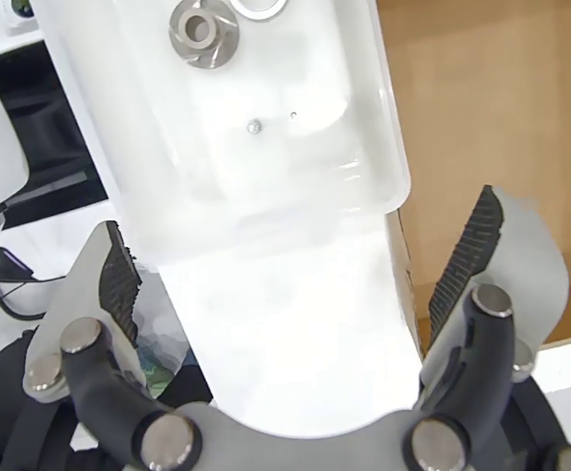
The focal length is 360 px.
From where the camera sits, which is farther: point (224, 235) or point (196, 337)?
point (196, 337)

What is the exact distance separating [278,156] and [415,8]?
0.554 feet

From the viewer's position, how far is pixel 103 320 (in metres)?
0.089

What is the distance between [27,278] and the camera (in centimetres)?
79.9

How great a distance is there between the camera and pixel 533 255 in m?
0.087

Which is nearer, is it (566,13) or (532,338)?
(532,338)

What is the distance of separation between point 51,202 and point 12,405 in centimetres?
44.7

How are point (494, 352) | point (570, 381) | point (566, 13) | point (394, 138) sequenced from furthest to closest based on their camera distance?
point (570, 381), point (566, 13), point (394, 138), point (494, 352)

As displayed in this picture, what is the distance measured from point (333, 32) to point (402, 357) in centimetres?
33.7

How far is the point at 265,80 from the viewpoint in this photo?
0.296 m

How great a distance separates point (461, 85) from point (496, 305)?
271 millimetres

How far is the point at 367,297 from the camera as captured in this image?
0.375 meters

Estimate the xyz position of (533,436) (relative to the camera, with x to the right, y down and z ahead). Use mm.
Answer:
(52, 43, 73)

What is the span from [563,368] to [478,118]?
12.35 inches

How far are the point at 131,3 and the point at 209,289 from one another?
0.271 m

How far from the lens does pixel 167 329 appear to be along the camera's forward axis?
1.214 metres

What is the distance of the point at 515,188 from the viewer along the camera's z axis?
0.316 meters

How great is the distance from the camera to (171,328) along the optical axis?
1211 mm

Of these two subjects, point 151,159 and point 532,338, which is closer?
point 532,338

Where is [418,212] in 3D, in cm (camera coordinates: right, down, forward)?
(12.2, -2.1, 33.0)

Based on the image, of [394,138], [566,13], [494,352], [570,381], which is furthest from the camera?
[570,381]

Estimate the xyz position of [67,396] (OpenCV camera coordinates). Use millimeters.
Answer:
(-49, 36, 84)

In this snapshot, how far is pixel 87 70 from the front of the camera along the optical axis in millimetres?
242
